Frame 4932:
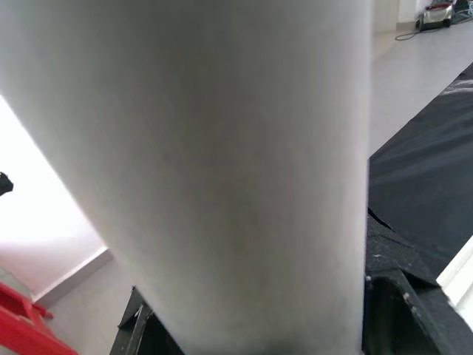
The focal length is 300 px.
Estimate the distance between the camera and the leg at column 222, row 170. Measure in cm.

4.7 cm

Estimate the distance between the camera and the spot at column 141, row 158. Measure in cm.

4.7 cm

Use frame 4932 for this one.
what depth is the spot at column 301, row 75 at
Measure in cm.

4.5 cm

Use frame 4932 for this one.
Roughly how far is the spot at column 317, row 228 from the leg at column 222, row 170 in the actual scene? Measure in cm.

2.2 cm

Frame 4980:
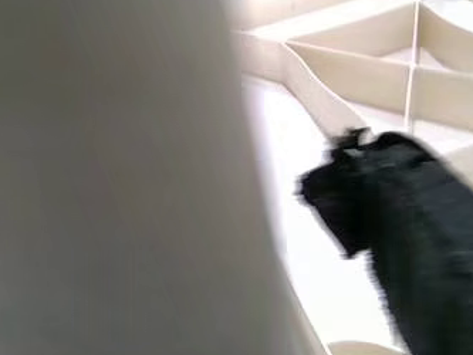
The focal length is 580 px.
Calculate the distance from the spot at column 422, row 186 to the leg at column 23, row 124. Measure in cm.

5.1 cm

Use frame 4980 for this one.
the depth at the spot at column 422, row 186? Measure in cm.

7.7 cm

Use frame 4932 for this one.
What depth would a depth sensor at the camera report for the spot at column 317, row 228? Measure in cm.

5.5 cm

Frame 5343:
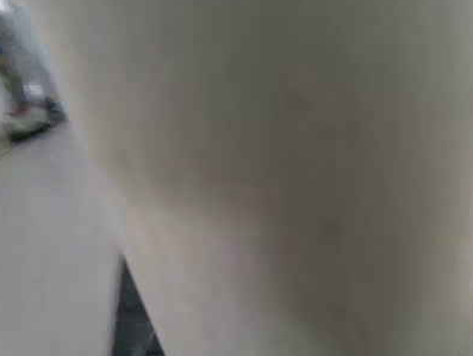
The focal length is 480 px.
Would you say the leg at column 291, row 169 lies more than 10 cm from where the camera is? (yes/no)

no

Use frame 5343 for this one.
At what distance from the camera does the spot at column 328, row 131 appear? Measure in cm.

4.6 cm

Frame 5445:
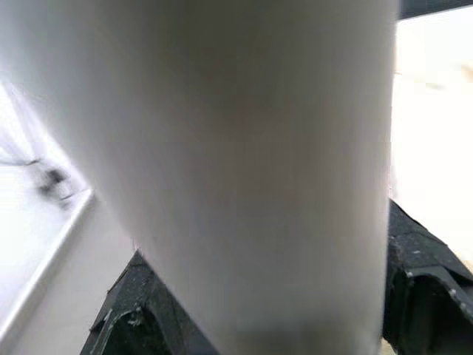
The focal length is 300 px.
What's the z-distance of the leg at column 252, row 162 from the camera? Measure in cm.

4.8 cm

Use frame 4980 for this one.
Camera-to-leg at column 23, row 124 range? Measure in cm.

4.7 cm

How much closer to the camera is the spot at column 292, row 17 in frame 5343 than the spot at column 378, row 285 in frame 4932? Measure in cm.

2.1 cm

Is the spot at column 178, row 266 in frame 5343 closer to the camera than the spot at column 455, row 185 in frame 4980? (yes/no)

yes

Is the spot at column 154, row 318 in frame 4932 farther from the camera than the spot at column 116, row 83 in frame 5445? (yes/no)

yes

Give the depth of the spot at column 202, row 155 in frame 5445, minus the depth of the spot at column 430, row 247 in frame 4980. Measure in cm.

-2.2 cm

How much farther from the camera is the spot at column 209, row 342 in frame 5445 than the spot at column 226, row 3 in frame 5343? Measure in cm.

2.5 cm

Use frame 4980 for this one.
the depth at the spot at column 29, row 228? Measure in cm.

5.1 cm

